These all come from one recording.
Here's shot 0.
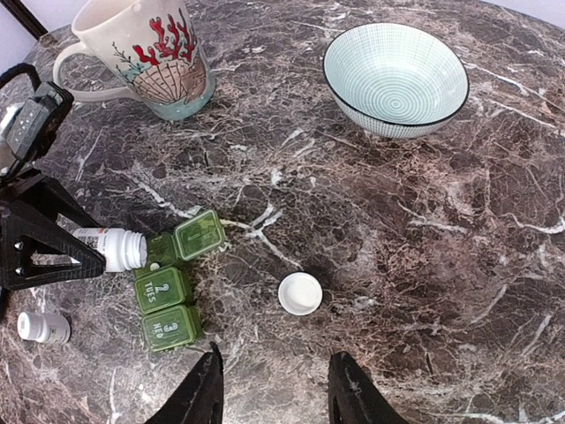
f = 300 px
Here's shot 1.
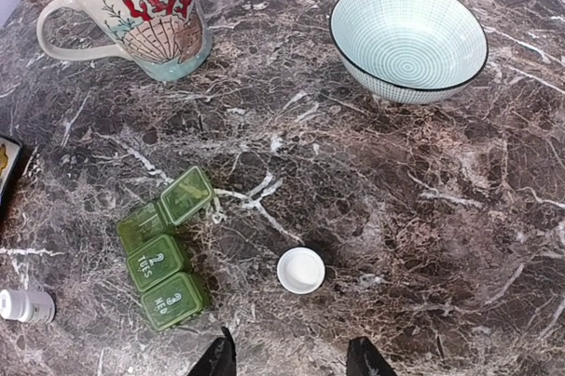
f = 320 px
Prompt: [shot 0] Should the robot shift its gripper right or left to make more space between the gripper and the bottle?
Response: right

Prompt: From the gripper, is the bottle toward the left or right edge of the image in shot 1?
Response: left

